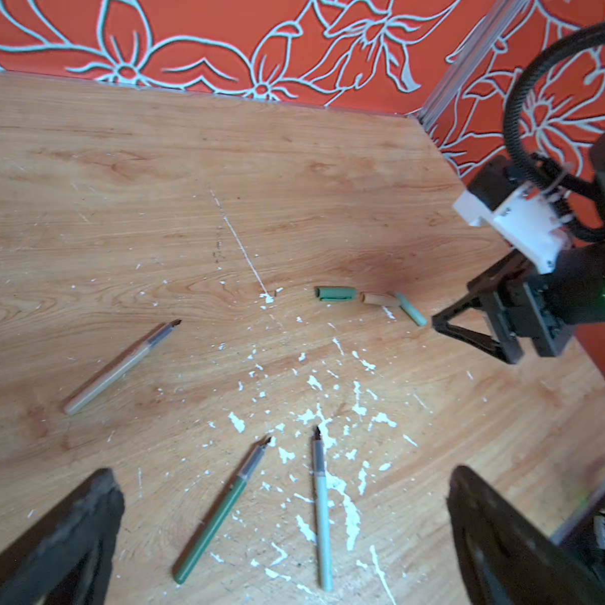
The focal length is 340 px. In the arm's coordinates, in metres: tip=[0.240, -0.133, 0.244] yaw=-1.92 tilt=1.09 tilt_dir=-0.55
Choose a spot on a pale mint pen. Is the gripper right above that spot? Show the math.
Pale mint pen: pixel (323, 543)
Going straight down, the gripper lands at: (178, 517)
Error right in the image ≈ 0.127 m
Error up in the image ≈ -0.018 m
Image right, in the arm's axes = (cos(yaw), sin(yaw)) = (cos(-1.92), sin(-1.92)) = (-0.342, -0.940)
Image up, in the arm's axes = (-sin(yaw), cos(yaw)) = (0.940, -0.342)
Move = error right × image right + error up × image up = 0.127 × (-0.342, -0.940) + (-0.018) × (0.940, -0.342) = (-0.060, -0.113) m
New position = tip + move = (0.240, -0.133) + (-0.060, -0.113) = (0.180, -0.246) m
Length of the move = √((-0.060)² + (-0.113)²) = 0.128 m
Lined up (within 0.02 m)? 0.128 ≥ 0.02, so no
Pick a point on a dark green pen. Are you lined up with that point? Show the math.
Dark green pen: pixel (253, 461)
Going straight down, the gripper lands at: (178, 517)
Error right in the image ≈ 0.059 m
Error up in the image ≈ 0.041 m
Image right, in the arm's axes = (cos(yaw), sin(yaw)) = (cos(-1.92), sin(-1.92)) = (-0.342, -0.940)
Image up, in the arm's axes = (-sin(yaw), cos(yaw)) = (0.940, -0.342)
Move = error right × image right + error up × image up = 0.059 × (-0.342, -0.940) + 0.041 × (0.940, -0.342) = (0.018, -0.069) m
New position = tip + move = (0.240, -0.133) + (0.018, -0.069) = (0.258, -0.202) m
Length of the move = √(0.018² + (-0.069)²) = 0.071 m
Lined up (within 0.02 m)? 0.071 ≥ 0.02, so no
